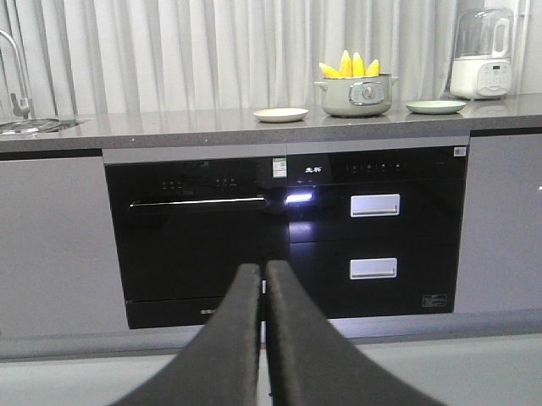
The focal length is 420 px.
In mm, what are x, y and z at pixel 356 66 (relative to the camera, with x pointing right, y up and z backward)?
(353, 434, -1554)

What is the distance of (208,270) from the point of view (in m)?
1.45

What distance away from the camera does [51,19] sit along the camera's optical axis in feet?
5.89

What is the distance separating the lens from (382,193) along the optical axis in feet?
4.59

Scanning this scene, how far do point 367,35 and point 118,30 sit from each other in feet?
3.60

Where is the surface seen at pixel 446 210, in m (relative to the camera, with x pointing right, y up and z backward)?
(0.625, -0.090, -1.420)

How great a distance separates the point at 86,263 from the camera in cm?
142.0

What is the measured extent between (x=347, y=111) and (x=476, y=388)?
3.180 feet

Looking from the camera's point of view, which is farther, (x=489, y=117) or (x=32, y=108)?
(x=32, y=108)

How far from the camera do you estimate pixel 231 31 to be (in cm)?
184.6

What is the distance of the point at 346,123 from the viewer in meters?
1.35

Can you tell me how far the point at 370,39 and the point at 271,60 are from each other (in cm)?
43.9

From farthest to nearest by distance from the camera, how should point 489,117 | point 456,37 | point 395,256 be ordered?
point 456,37 → point 395,256 → point 489,117

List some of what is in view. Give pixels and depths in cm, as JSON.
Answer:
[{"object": "pale green plate", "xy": [434, 106], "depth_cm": 143.5}, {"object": "sink tap", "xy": [24, 104], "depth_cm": 173.9}, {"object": "grey-green pot", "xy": [356, 94], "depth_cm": 139.1}, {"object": "cream plate", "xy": [281, 115], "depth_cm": 140.6}]

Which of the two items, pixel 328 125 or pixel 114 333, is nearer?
pixel 328 125

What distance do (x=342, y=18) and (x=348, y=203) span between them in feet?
2.88

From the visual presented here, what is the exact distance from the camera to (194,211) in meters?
1.39

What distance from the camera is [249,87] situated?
1911mm
